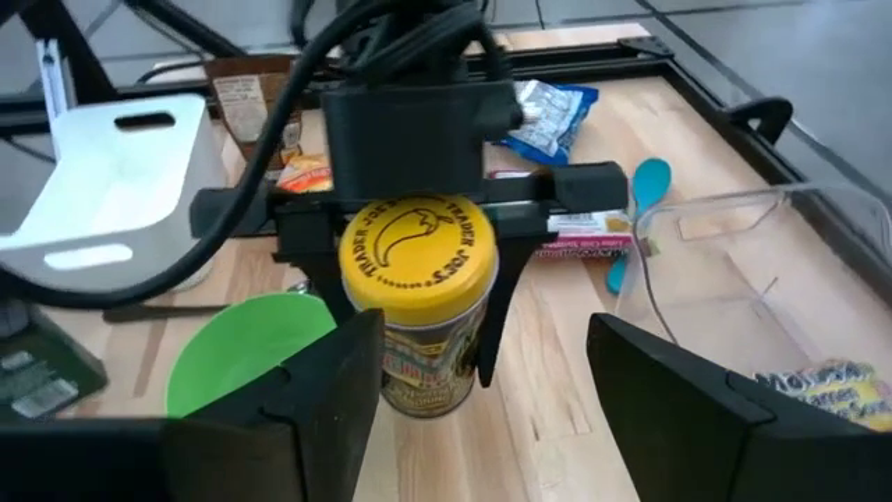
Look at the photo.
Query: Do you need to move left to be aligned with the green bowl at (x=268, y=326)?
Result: Yep
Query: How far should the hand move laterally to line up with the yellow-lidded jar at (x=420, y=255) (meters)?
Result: Left: 0.019m
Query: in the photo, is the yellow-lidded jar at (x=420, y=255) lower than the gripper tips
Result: Nope
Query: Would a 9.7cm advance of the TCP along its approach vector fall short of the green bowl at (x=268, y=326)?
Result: Yep
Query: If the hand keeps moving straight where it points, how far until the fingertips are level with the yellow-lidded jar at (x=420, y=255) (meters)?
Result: 0.034m
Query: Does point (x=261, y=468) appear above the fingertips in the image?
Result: Nope
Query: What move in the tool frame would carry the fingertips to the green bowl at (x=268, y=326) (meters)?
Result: Left: 0.144m, then down: 0.114m, then forward: 0.201m
